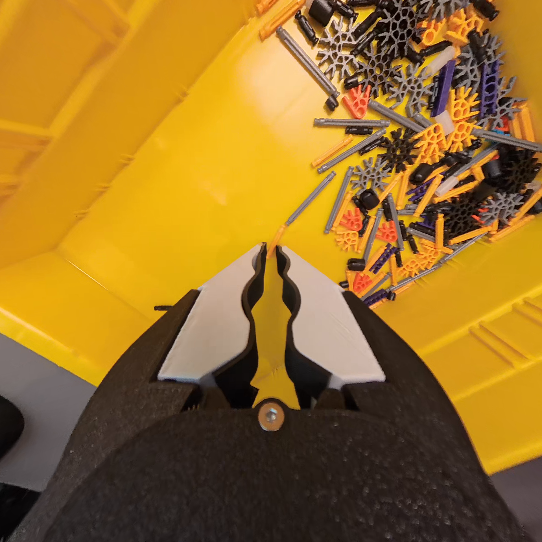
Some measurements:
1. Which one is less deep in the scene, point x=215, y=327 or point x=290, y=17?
point x=215, y=327
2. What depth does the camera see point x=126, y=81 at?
about 8.7 cm
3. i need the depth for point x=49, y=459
about 25.1 cm
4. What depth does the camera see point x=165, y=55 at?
about 9.0 cm
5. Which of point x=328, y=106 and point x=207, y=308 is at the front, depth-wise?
point x=207, y=308
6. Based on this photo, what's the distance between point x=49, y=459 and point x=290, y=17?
about 43.9 cm
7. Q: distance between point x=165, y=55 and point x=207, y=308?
about 10.2 cm
